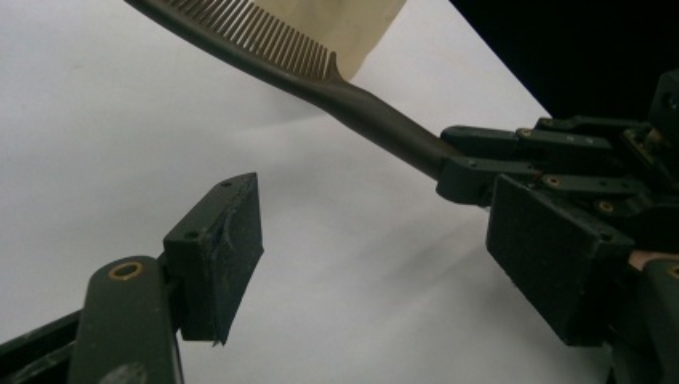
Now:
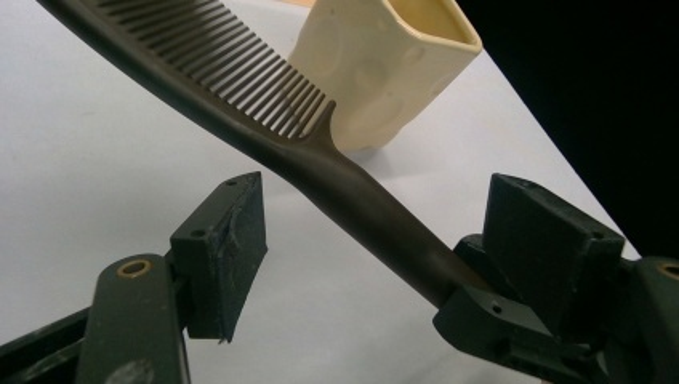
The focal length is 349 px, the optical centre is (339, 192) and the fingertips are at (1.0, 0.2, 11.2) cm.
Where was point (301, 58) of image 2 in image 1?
[265, 0]
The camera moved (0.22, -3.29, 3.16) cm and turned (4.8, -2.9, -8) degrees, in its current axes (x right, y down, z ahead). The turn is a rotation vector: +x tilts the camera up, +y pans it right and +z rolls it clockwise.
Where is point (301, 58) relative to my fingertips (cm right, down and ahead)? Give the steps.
Same point in image 1: (265, 0)
Lens distortion: small
Without the rotation = (265, 0) rotated by (-4.8, 2.9, 8) degrees = (310, 31)
Disparity in y = 31 - 58 = -27 px
Pixels from centre = 31 - 192 = -161 px
Depth = (focal length * move down - pixels from centre * move ahead) / disparity = (349 * (-3.29) - (-161) * 3.16) / (-27) = (-1148.21 - (-508.76)) / (-27) = -639.45 / (-27) = 23.7 cm
Right of the camera = (x - centre x) * depth / focal length = (301 - 339) * 23.7 / 349 = -2.6 cm
Down from the camera = (y - centre y) * depth / focal length = (58 - 192) * 23.7 / 349 = -9.1 cm
Offset = (right, down, depth) - fingertips = (-2.6, -9.1, 23.7) - (1.0, 0.2, 11.2) = (-3.6, -9.3, 12.5) cm
If I closed now, would that point be between the fingertips? no
